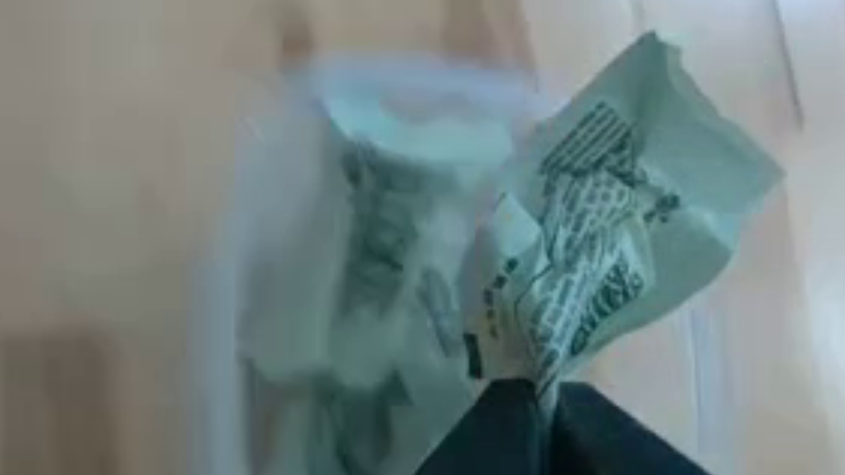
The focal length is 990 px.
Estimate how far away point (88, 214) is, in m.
0.169
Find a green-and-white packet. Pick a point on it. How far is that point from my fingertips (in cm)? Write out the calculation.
Where the fingertips would meet: at (562, 434), depth ~ 10.9 cm
Green-and-white packet: at (639, 178), depth ~ 11.7 cm
Ahead = object depth - fingertip depth = 11.7 - 10.9 = 0.8 cm
Right of the fingertips ~ 1.0 cm
Down from the fingertips ~ -2.9 cm
Total distance = sqrt(ahead**2 + right**2 + down**2) = sqrt(0.8**2 + 1.0**2 + (-2.9)**2) = 3.2 cm
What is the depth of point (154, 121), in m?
0.179
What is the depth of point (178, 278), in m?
0.175
